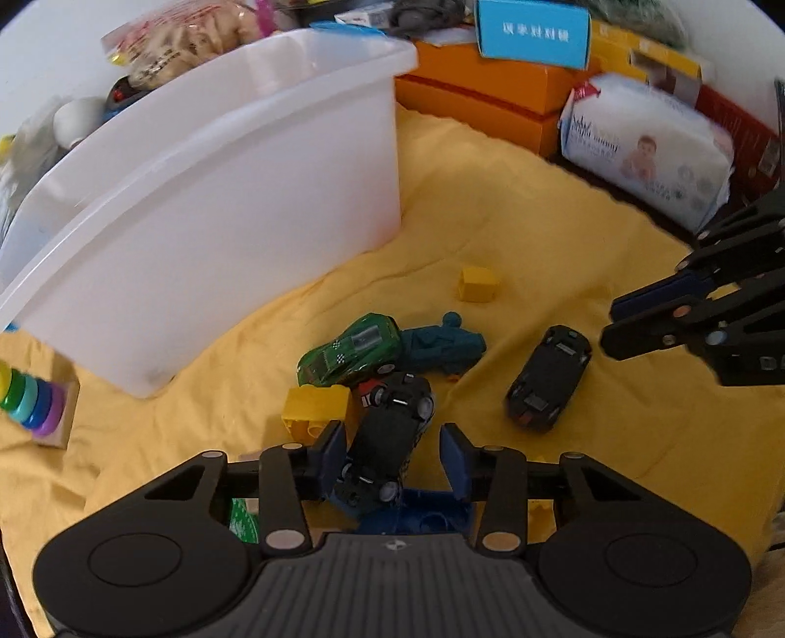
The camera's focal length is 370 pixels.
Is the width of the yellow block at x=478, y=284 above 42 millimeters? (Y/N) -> N
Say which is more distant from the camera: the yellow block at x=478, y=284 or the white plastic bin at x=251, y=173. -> the yellow block
